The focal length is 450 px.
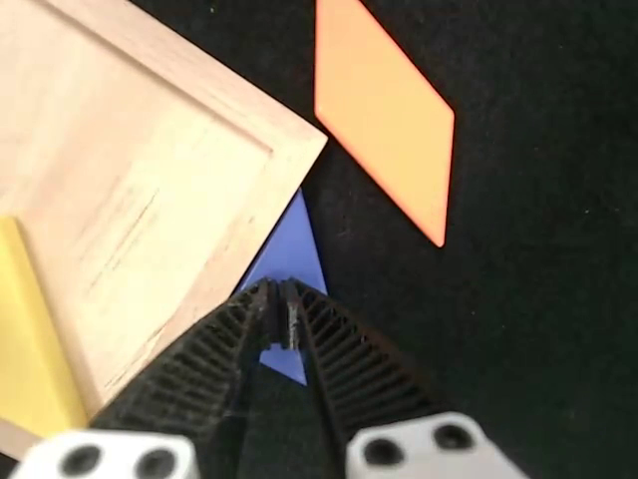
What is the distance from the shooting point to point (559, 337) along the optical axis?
0.139 metres

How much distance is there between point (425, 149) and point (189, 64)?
6.6cm

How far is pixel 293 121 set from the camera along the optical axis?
0.121 metres

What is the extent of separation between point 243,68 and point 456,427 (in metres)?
0.096

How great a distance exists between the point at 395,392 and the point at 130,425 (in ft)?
0.162

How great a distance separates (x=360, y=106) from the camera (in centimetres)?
12.1

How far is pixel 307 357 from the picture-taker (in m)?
0.108

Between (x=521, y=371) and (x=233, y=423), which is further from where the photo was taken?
(x=521, y=371)

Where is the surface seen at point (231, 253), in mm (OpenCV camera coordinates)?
(-23, 6, 129)

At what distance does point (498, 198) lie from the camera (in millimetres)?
129

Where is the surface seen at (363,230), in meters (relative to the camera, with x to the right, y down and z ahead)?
(0.014, -0.001, 0.129)

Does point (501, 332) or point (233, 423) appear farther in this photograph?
point (501, 332)

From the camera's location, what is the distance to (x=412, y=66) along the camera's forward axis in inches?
4.71

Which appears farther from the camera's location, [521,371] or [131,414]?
[521,371]

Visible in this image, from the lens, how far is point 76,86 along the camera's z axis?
0.115m

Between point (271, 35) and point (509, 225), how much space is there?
0.084m

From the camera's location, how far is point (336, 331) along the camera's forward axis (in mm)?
111
